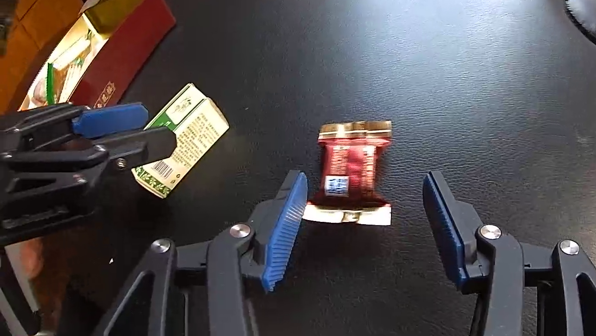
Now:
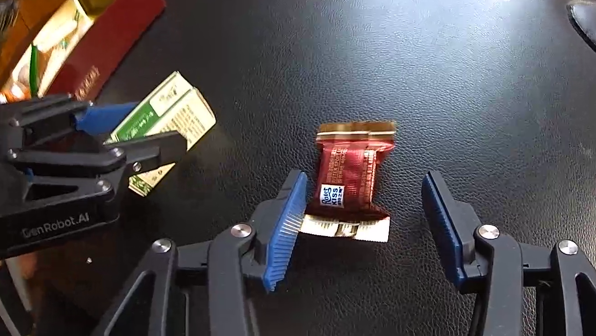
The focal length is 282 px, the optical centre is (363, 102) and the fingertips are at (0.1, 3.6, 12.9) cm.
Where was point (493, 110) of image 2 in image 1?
[487, 103]
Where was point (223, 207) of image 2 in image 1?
[231, 207]
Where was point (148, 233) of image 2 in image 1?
[155, 234]
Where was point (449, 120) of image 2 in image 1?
[443, 115]
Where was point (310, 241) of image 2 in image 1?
[311, 238]
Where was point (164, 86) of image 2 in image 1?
[179, 97]
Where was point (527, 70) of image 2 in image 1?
[523, 66]
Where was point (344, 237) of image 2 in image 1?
[349, 223]
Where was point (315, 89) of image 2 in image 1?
[317, 91]
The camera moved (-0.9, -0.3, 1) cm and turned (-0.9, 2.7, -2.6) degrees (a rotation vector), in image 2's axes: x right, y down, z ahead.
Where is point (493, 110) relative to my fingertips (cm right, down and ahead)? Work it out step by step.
In image 1: (487, 103)
Lens distortion: small
Without the rotation = (487, 103) rotated by (0.9, -2.7, 2.6) degrees = (471, 104)
Disparity in x = 471 - 493 = -22 px
Pixels from centre = 471 - 363 = 108 px
Depth = (focal length · move right - pixels from centre · move ahead) / disparity = (282 · (-0.9) - 108 · 1) / (-22) = (-253.8 - 108) / (-22) = -361.8 / (-22) = 16.4 cm
Right of the camera ≈ 8.2 cm
Down from the camera ≈ 0.5 cm
Offset = (right, down, depth) - fingertips = (8.2, 0.5, 16.4) - (0.1, 3.6, 12.9) = (8.1, -3.1, 3.5) cm
Would closing now pinch that exact spot? no
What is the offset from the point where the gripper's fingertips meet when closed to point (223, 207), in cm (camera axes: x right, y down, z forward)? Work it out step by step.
In image 1: (231, 207)
Lens distortion: too large to triangulate
Depth ≈ 13.3 cm
Right of the camera ≈ -7.7 cm
Down from the camera ≈ 5.7 cm
Offset = (right, down, depth) - fingertips = (-7.7, 5.7, 13.3) - (0.1, 3.6, 12.9) = (-7.8, 2.1, 0.4) cm
Would closing now pinch that exact spot? no
